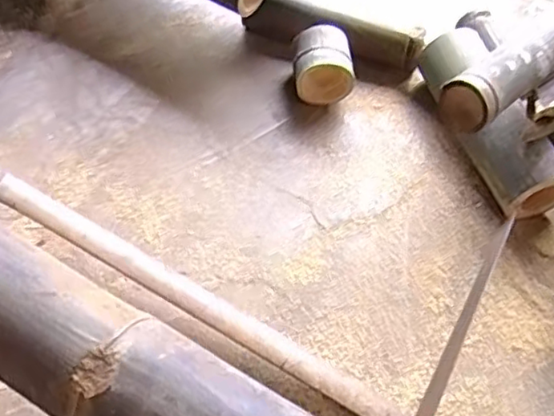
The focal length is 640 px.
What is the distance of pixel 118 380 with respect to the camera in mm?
341

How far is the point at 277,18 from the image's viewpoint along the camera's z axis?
2.736ft

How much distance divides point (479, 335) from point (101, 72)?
1.839 ft

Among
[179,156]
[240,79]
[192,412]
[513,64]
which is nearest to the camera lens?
[192,412]

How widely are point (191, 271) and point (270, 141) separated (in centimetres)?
20.0

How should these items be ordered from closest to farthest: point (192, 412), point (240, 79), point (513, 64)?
point (192, 412), point (513, 64), point (240, 79)

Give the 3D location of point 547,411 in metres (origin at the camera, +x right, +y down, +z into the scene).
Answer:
(0.263, 0.197, 0.618)

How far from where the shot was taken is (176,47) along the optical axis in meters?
0.863

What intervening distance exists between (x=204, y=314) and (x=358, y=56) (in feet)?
1.365

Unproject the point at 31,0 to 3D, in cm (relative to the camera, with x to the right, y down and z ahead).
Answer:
(-34.7, -29.3, 90.5)

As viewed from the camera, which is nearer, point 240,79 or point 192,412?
point 192,412

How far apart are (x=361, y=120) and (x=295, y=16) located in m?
0.162

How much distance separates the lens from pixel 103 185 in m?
0.727

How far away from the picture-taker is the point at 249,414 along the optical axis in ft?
1.086

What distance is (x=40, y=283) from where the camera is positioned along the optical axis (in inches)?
14.76

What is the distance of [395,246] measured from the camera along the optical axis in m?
0.710

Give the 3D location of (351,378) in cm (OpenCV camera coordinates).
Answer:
(7.2, 16.3, 61.3)

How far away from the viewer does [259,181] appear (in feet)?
2.455

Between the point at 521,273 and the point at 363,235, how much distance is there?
17.7 centimetres

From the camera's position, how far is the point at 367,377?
0.625 meters

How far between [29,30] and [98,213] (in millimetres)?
332

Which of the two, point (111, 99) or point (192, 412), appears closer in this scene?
point (192, 412)

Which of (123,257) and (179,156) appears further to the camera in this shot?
(179,156)
